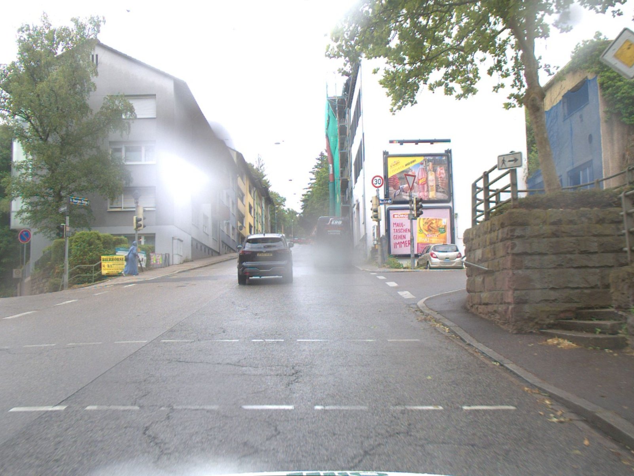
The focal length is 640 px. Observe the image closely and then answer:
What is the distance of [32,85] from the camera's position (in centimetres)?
3685

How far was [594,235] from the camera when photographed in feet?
33.6

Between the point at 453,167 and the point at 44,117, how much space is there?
77.6ft

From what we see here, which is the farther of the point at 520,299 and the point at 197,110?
the point at 197,110

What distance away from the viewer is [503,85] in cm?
1620

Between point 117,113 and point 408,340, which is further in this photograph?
point 117,113

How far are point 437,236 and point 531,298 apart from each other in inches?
1114

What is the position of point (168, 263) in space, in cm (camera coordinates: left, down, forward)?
(917, 153, 3921)

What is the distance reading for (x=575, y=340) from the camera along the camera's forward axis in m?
8.80

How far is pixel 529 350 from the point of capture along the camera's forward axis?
336 inches

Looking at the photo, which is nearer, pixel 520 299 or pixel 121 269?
pixel 520 299

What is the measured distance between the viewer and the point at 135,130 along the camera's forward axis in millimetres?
40020

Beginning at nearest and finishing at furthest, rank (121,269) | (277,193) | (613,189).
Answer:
(613,189) < (277,193) < (121,269)

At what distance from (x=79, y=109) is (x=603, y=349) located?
113ft

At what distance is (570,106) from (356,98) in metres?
14.2

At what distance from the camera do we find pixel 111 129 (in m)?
40.0

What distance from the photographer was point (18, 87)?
3398cm

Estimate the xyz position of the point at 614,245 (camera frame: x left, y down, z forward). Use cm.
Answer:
(-471, 11, 1022)

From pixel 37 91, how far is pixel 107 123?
4.61 metres

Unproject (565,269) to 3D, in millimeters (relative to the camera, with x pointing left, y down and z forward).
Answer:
(-3917, 472, 10163)

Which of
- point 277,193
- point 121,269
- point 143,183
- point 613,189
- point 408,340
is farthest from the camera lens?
point 143,183

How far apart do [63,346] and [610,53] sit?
805 centimetres

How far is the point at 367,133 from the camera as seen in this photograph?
38.9m
